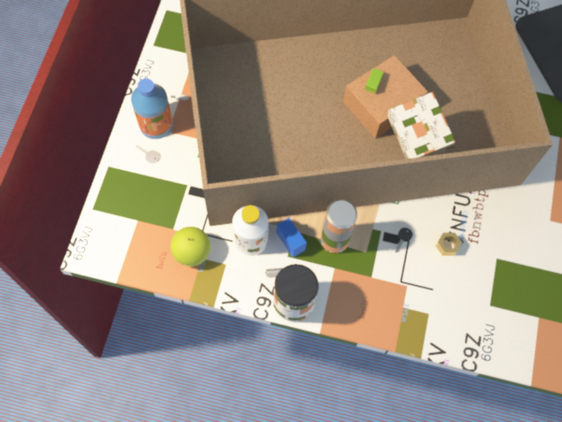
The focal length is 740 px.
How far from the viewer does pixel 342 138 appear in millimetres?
1453

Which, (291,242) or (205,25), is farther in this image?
(205,25)

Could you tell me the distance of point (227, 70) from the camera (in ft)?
4.937

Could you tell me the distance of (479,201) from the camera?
141.3cm

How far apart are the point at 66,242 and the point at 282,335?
0.806 meters

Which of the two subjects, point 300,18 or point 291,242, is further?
point 300,18

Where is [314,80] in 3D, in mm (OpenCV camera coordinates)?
(68, -263, 1501)

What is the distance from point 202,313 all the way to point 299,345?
0.311 metres

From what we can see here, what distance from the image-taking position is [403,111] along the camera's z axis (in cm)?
135.7

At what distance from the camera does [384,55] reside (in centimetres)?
152.8

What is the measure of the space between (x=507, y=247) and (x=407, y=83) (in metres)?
0.363

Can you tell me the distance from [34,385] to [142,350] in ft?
1.060

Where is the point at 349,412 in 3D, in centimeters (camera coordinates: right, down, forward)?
(20.0, 58.5, 215.8)

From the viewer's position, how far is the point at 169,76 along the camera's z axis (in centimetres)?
149.9

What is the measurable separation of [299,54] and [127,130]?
0.383m

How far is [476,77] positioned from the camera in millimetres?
1514

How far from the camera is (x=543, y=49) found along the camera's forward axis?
1535 millimetres

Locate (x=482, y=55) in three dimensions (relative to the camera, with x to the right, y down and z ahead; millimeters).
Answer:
(410, -315, 1512)

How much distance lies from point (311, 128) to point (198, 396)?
3.407ft

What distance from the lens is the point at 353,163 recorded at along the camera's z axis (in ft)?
4.701

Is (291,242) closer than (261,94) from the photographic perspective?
Yes
